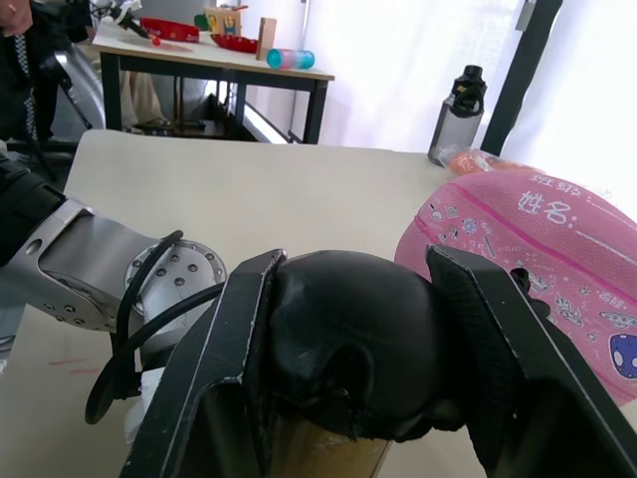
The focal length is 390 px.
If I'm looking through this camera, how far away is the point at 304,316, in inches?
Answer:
2.7in
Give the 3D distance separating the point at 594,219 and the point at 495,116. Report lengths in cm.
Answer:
85.3cm
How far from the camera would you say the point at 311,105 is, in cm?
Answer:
152.4cm
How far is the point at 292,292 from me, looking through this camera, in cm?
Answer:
7.2cm
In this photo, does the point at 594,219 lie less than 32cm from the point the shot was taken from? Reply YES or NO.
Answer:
YES
